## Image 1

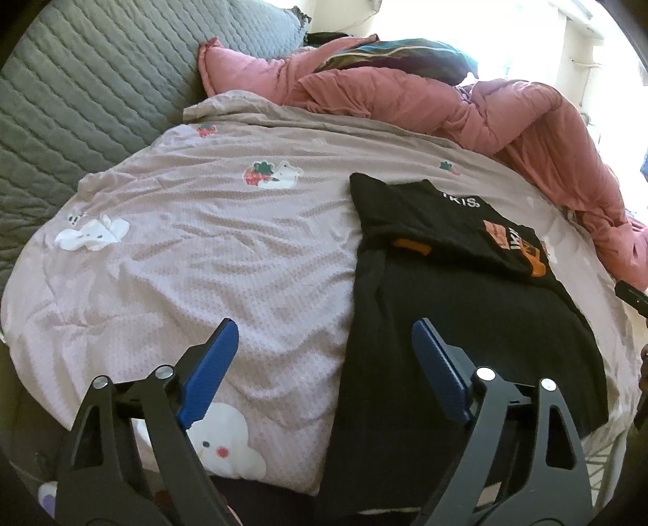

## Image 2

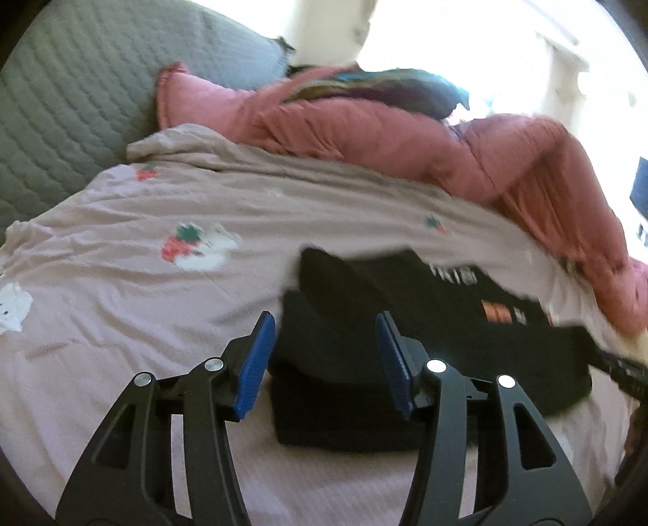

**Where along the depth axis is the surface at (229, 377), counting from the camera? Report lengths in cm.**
7.2 cm.

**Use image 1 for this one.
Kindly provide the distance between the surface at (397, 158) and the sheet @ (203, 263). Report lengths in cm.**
46.1 cm.

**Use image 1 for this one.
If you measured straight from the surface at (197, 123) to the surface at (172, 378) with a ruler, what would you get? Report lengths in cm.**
63.5 cm.

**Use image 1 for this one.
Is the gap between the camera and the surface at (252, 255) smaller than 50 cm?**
Yep.

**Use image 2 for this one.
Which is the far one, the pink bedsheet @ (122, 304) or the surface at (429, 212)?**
The surface at (429, 212).

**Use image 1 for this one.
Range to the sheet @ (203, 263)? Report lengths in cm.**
23.1 cm.

